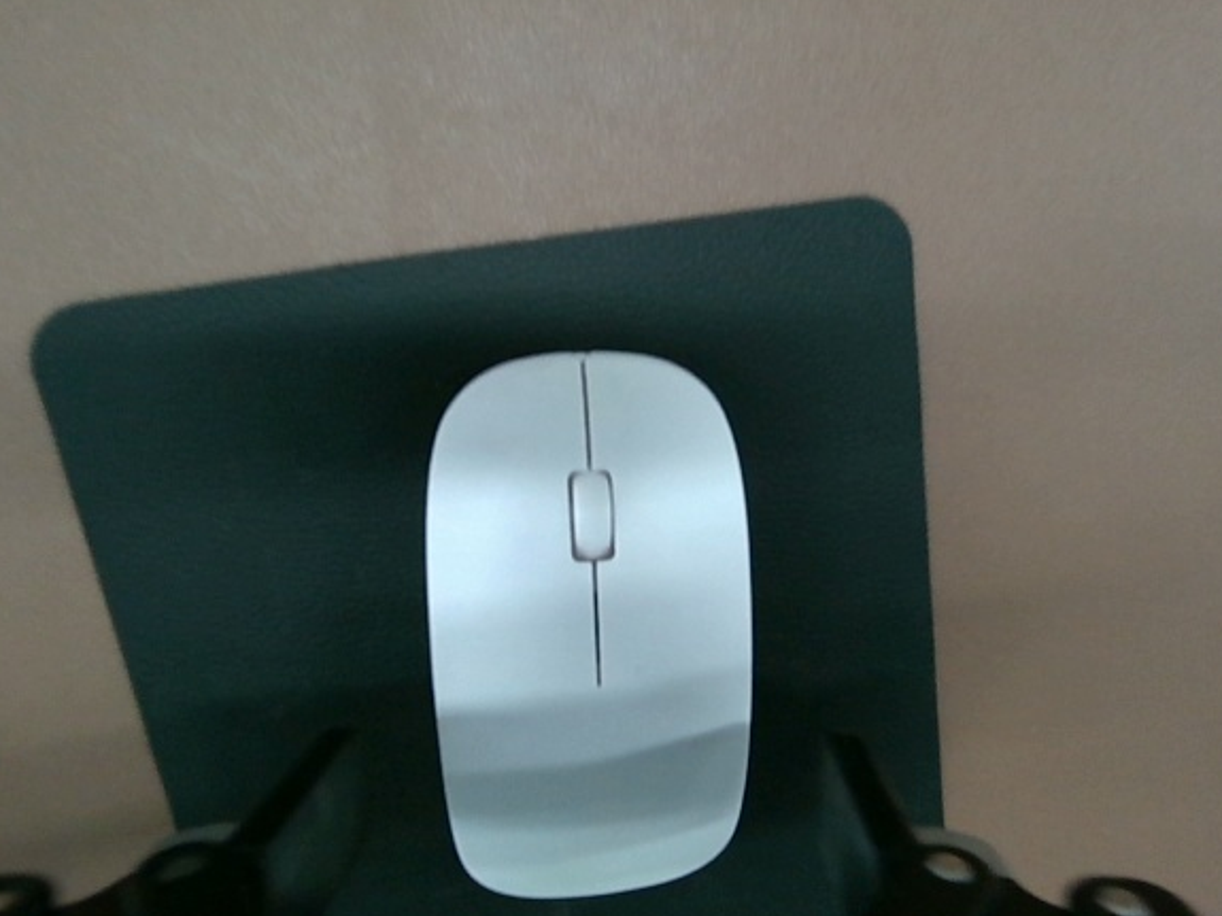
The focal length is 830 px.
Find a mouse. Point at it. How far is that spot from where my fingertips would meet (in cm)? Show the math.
Where the fingertips would meet: pixel (594, 756), depth ≈ 16.4 cm
Mouse: pixel (589, 579), depth ≈ 15.5 cm
Forward = object depth − fingertip depth = 15.5 − 16.4 = -0.9 cm
Right of the fingertips ≈ 0.0 cm
Down from the fingertips ≈ -3.7 cm
Straight-line distance = √(forward² + right² + down²) = √((-0.9)² + 0.0² + (-3.7)²) = 3.8 cm
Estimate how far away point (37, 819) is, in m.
0.16
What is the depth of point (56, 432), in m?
0.15
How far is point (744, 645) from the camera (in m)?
0.16
